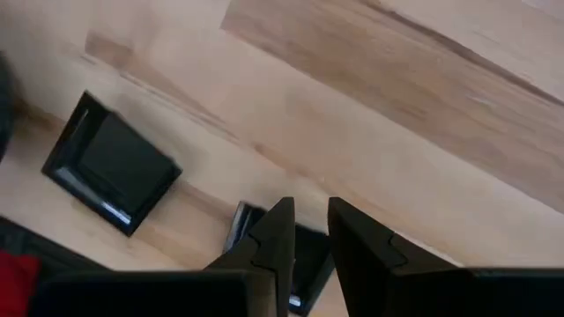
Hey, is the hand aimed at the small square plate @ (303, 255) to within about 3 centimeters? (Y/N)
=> N
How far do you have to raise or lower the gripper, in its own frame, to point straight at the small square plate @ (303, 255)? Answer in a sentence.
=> It's 5.8 centimeters down in the gripper's frame.
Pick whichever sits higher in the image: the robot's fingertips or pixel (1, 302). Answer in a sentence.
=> In the image, the robot's fingertips appear higher than pixel (1, 302).
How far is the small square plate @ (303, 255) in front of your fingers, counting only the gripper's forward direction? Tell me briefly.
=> The small square plate @ (303, 255): 4.3 centimeters.
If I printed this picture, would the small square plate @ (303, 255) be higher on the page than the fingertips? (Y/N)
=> N.
